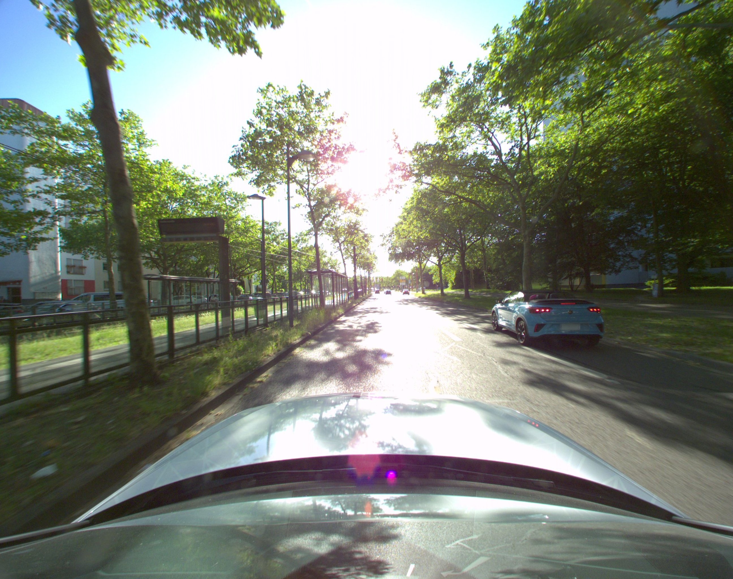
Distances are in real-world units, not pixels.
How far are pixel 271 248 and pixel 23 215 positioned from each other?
26.9m

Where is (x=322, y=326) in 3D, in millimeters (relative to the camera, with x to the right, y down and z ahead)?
(-1898, 1475, 10577)

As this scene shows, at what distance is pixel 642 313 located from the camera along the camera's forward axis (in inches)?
436

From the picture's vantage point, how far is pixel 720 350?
18.1 feet

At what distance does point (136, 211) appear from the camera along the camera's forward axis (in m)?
3.73

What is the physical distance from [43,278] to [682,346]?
1886 inches

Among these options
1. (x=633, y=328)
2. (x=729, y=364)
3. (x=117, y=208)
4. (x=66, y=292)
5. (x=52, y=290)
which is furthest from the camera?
(x=66, y=292)

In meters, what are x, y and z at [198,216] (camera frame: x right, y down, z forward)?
(-4.59, -1.86, 7.29)

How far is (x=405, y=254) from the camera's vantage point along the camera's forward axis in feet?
173

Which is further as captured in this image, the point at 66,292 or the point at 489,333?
the point at 66,292

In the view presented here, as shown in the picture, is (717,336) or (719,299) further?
(719,299)

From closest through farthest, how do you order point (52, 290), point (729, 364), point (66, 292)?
1. point (729, 364)
2. point (52, 290)
3. point (66, 292)

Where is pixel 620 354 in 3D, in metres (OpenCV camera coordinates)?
(5.55, 1.46, 6.12)

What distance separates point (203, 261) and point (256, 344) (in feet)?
144

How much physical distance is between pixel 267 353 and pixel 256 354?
1.05ft

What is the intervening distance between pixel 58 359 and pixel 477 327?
1116cm

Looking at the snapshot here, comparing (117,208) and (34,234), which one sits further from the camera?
(34,234)

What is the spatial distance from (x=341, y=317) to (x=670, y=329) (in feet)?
40.4

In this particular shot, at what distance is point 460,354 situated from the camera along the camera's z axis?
6.31m

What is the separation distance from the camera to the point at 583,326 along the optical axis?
6308 mm

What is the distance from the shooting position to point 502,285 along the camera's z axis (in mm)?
40489

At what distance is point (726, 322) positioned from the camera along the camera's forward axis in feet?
27.2

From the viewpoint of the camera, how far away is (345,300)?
2355 centimetres
